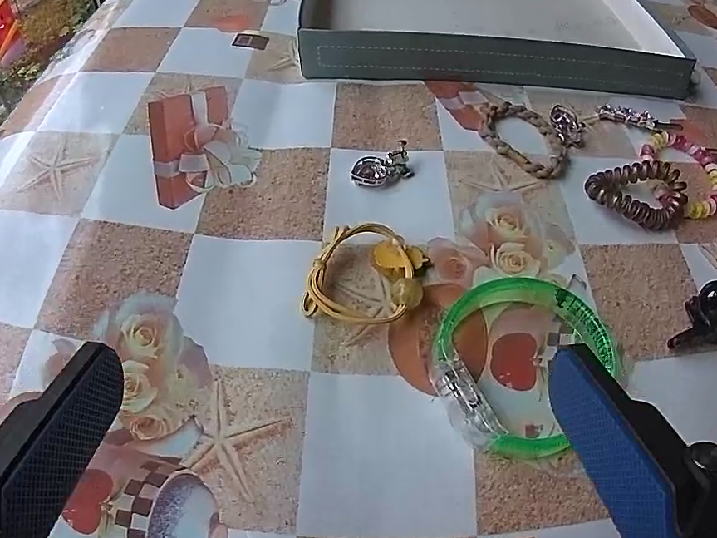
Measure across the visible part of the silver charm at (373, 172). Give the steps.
Actual span ≈ 3.4 cm
Opposite edges: (352, 181), (409, 158)
Span in the image = √((409 - 352)² + (181 - 158)²) = 61 px
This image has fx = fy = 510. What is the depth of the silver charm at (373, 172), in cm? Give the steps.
Distance from the camera = focal length · actual span / span in the image = 510 · 3.4 / 61 = 28.4 cm
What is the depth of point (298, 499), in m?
0.161
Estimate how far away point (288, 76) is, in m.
0.341
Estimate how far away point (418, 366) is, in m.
0.198
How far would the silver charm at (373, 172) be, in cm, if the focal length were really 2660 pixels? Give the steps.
Distance from the camera = focal length · actual span / span in the image = 2660 · 3.4 / 61 = 148.3 cm
